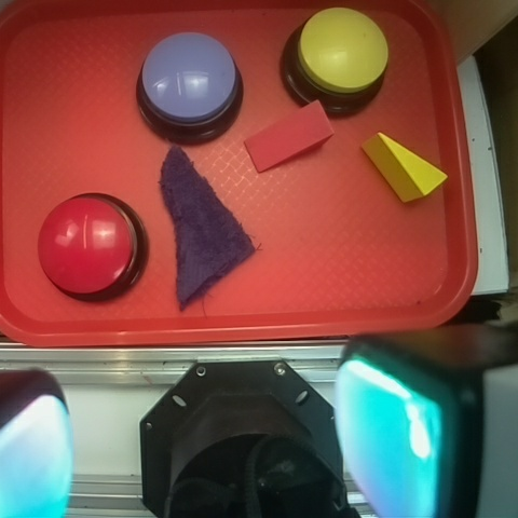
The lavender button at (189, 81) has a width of 73 millimetres.
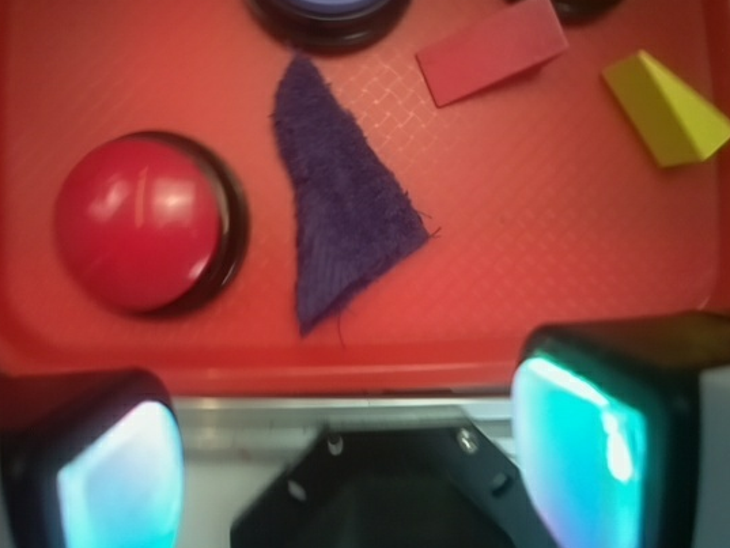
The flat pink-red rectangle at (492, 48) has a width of 30 millimetres.
